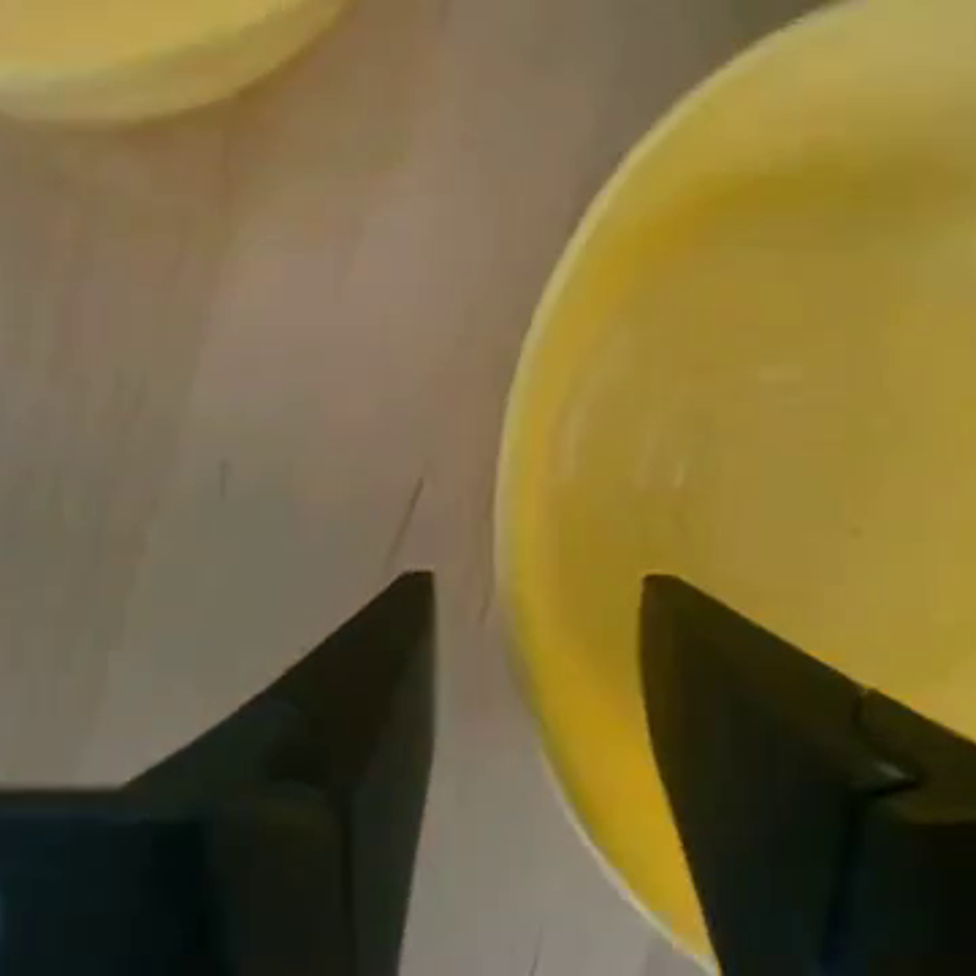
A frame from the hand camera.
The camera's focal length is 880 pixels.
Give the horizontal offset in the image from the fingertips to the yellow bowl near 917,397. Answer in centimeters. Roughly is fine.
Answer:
right by 6cm
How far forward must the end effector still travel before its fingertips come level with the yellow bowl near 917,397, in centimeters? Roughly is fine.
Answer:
approximately 4cm
